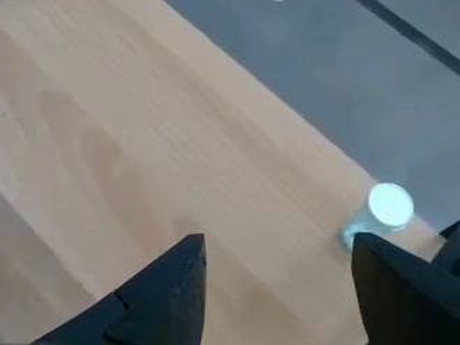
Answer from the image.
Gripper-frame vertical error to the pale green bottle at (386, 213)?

Down: 5.3cm.

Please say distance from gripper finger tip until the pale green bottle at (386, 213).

Approximately 15.8cm.

